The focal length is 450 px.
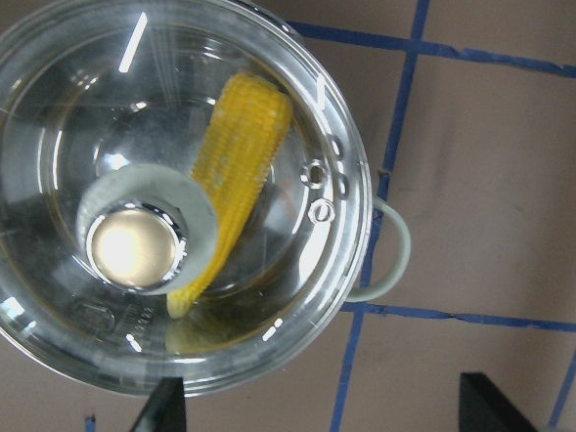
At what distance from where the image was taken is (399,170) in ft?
1.30

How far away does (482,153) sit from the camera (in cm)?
39.7

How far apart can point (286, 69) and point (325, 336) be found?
10.65 inches

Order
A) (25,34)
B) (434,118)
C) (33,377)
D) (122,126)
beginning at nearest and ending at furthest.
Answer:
(25,34)
(122,126)
(434,118)
(33,377)

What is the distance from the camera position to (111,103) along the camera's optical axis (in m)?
0.33

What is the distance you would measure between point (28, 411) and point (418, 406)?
0.39 metres

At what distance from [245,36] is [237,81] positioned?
0.04 m

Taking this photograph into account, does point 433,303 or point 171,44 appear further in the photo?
point 433,303

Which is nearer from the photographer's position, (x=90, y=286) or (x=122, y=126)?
(x=90, y=286)

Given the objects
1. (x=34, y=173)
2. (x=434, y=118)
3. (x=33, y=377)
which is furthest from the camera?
(x=33, y=377)

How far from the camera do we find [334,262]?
280mm

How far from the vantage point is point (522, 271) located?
0.43 m

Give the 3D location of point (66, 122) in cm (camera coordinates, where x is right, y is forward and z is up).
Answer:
(-15.5, 31.6, 6.5)

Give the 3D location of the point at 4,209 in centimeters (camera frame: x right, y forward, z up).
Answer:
(-18.1, 28.9, 0.4)

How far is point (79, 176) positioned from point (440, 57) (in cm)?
30.2

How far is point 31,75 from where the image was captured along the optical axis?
25.6cm

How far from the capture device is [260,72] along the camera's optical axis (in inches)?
10.90

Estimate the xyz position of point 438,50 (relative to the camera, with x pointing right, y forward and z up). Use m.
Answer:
(0.124, 0.372, 0.137)

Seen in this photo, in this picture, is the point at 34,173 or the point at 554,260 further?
the point at 554,260

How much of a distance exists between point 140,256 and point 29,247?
14.8 cm

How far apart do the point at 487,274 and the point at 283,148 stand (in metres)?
0.24

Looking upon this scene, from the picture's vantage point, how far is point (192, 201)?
224mm

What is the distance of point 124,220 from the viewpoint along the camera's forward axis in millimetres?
196
